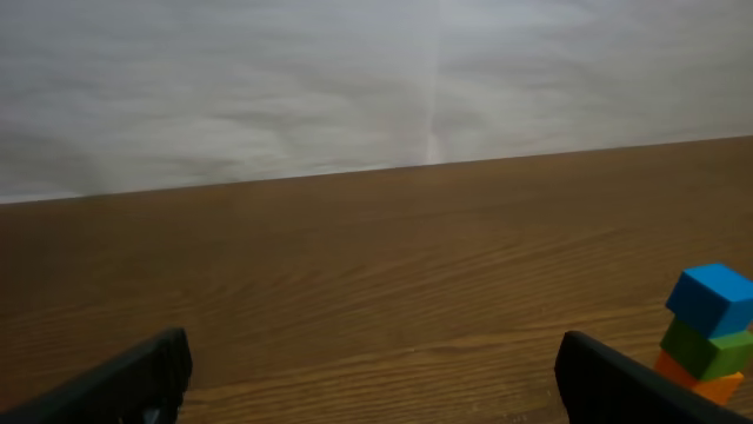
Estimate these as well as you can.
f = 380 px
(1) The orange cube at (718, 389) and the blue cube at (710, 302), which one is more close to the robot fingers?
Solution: The blue cube.
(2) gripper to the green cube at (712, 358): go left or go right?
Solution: Right.
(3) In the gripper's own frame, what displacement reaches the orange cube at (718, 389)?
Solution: Right by 19.7 cm, down by 11.5 cm and forward by 9.3 cm.
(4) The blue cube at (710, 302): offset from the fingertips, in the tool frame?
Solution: Right by 17.8 cm, down by 6.0 cm and forward by 10.2 cm.
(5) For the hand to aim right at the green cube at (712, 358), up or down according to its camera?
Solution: Down.
